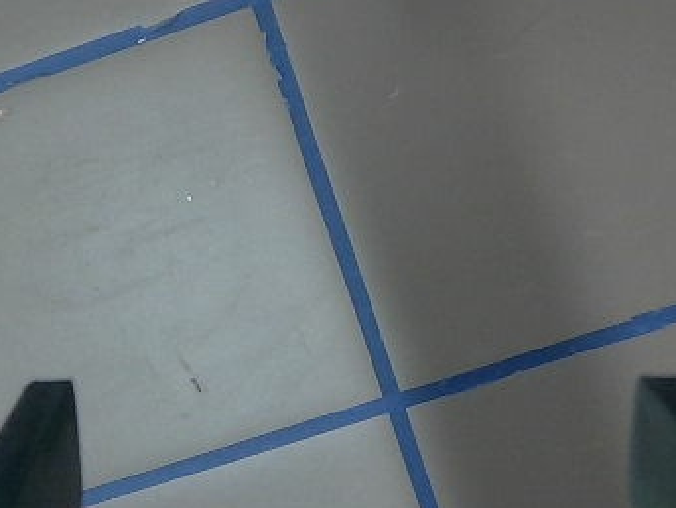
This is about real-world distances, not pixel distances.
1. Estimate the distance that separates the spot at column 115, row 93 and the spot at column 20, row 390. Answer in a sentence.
The straight-line distance between the spot at column 115, row 93 and the spot at column 20, row 390 is 7.0 inches.
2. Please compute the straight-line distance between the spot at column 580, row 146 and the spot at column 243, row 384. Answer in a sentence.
The spot at column 580, row 146 and the spot at column 243, row 384 sit about 8.9 inches from each other.
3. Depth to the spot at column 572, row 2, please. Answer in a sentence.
The distance between the camera and the spot at column 572, row 2 comes out to 18.7 inches.
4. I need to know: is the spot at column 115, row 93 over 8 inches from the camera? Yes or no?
Yes
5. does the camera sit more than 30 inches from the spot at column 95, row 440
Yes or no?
No
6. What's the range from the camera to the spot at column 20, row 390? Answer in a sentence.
From the lens, the spot at column 20, row 390 is about 20.5 inches away.
